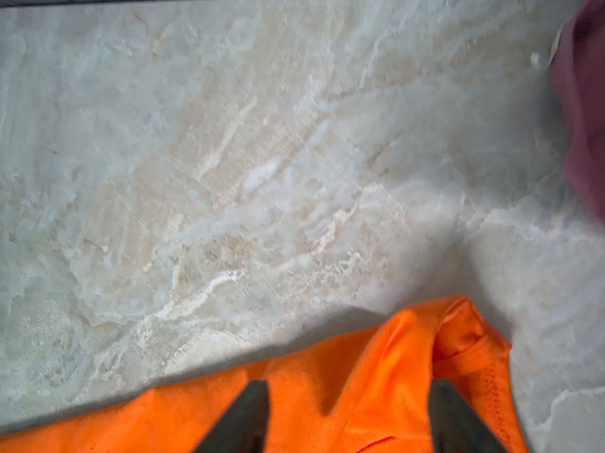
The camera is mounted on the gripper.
Report the depth value at the point at (117, 33). Answer: 28.1 centimeters.
Report the depth value at the point at (328, 162). Answer: 19.5 centimeters.
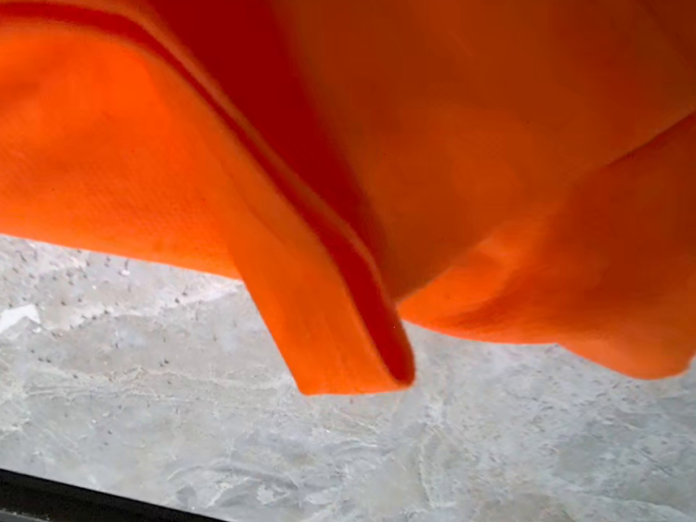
Report the depth value at the point at (119, 187). Answer: 12.3 centimeters.
Report the depth value at the point at (686, 145). Answer: 11.7 centimeters.
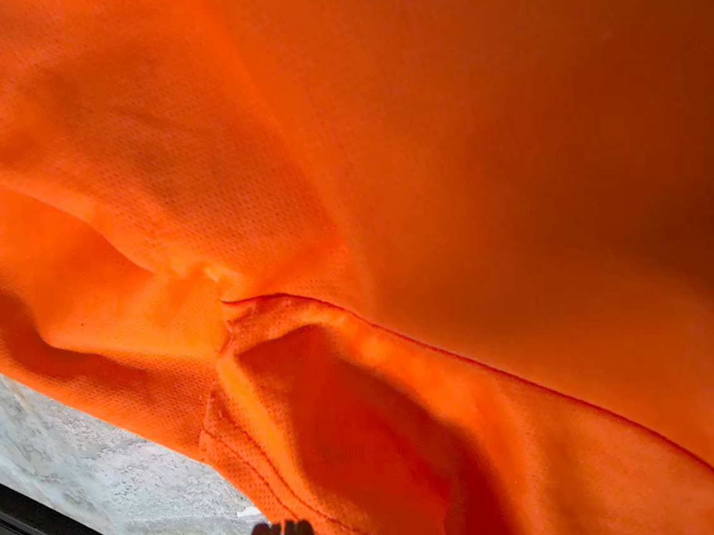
Report the depth value at the point at (229, 309). Answer: 12.3 centimeters.
Report the depth value at the point at (111, 221). Answer: 10.5 centimeters.
